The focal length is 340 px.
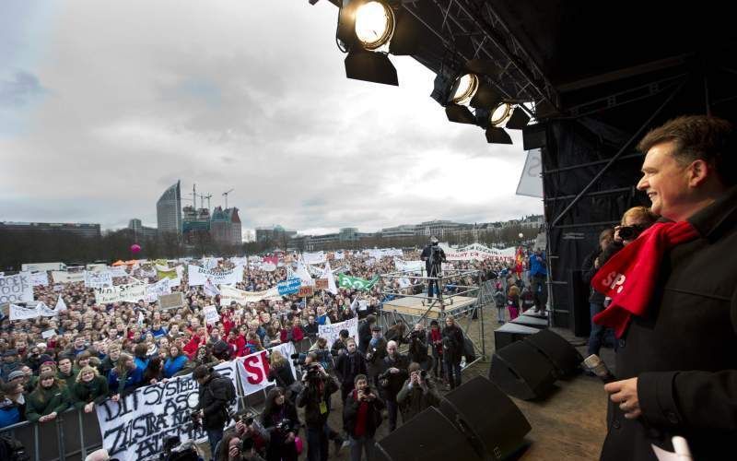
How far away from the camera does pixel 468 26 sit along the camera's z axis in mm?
5094

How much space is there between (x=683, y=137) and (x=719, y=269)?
52 cm

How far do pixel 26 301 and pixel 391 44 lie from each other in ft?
66.9

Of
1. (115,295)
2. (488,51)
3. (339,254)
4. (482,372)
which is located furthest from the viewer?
(339,254)

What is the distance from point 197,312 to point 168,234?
66.8 meters

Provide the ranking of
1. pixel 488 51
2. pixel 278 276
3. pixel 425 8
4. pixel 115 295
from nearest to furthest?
pixel 425 8
pixel 488 51
pixel 115 295
pixel 278 276

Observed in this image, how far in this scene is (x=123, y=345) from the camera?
9.94 meters

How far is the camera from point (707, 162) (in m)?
1.23

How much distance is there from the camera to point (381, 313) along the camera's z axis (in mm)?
11477

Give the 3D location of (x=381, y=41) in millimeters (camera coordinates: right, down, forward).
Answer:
(133, -1890, 3385)

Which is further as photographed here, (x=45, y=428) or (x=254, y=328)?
(x=254, y=328)

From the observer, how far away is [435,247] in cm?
1135

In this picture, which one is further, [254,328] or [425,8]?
[254,328]

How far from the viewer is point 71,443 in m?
5.54

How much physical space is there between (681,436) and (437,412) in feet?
5.84

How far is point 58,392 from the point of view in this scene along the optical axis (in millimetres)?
5547

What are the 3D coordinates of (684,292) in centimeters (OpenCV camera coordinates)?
(103, 20, 111)

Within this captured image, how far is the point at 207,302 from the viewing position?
675 inches

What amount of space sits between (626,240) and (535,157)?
7288 mm

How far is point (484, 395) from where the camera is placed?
2865 millimetres

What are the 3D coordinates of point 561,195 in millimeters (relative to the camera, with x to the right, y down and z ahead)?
(3974, -730, 6980)

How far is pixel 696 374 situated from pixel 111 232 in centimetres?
8467

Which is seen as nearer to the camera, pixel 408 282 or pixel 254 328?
pixel 254 328
